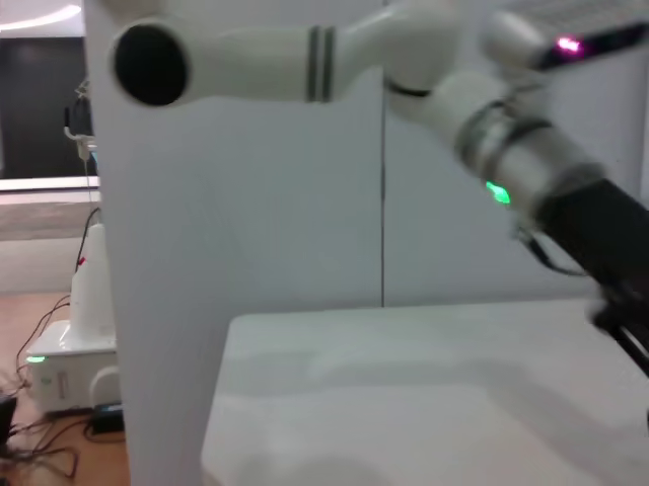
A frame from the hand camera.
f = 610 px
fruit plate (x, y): No fruit plate visible.
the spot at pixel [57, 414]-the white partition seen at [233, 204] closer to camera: white partition seen at [233, 204]
